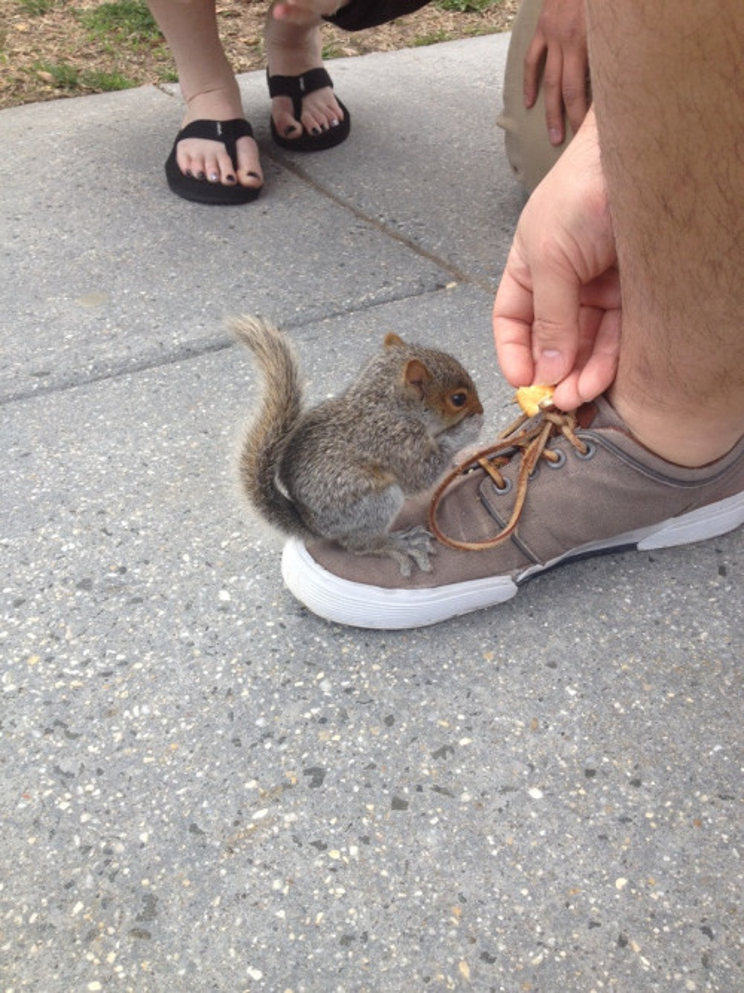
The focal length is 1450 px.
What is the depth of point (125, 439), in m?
1.058
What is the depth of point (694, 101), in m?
0.717
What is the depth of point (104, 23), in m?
1.917
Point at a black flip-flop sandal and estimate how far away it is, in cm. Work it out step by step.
Location: (204, 185)
Edge pixels: (204, 203), (219, 121)
Size in the image = sqrt((219 - 204)^2 + (203 - 121)^2) = 83 px
Physical size: about 8.0 cm
Distance = focal length * physical size / size in the image = 1450 * 8.0 / 83 = 139.8 cm
